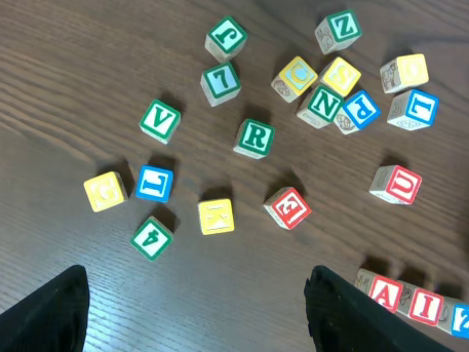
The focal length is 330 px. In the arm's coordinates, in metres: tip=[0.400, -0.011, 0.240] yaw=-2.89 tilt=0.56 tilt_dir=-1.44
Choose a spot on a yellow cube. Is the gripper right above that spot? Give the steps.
Yellow cube: pixel (217, 218)
Spot straight below the gripper: (175, 223)
Gap right in the picture ≈ 0.038 m
Gap up in the picture ≈ 0.007 m
Picture right, in the arm's axes = (cos(yaw), sin(yaw)) = (cos(-2.89), sin(-2.89)) = (-0.969, -0.249)
Picture up, in the arm's axes = (-sin(yaw), cos(yaw)) = (0.249, -0.969)
Move = gap right * picture right + gap up * picture up = 0.038 * (-0.969, -0.249) + 0.007 * (0.249, -0.969) = (-0.035, -0.016) m
Target = tip + move = (0.400, -0.011) + (-0.035, -0.016) = (0.365, -0.027) m
Length of the move = sqrt((-0.035)^2 + (-0.016)^2) = 0.038 m
Lined up (within 0.02 m)? 0.038 >= 0.02, so no
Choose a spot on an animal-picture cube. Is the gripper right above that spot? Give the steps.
Animal-picture cube: pixel (228, 35)
Spot straight below the gripper: (175, 223)
Gap right in the picture ≈ 0.049 m
Gap up in the picture ≈ 0.185 m
Picture right, in the arm's axes = (cos(yaw), sin(yaw)) = (cos(-2.89), sin(-2.89)) = (-0.969, -0.249)
Picture up, in the arm's axes = (-sin(yaw), cos(yaw)) = (0.249, -0.969)
Move = gap right * picture right + gap up * picture up = 0.049 * (-0.969, -0.249) + 0.185 * (0.249, -0.969) = (-0.001, -0.191) m
Target = tip + move = (0.400, -0.011) + (-0.001, -0.191) = (0.399, -0.202) m
Length of the move = sqrt((-0.001)^2 + (-0.191)^2) = 0.191 m
Lined up (within 0.02 m)? 0.191 >= 0.02, so no
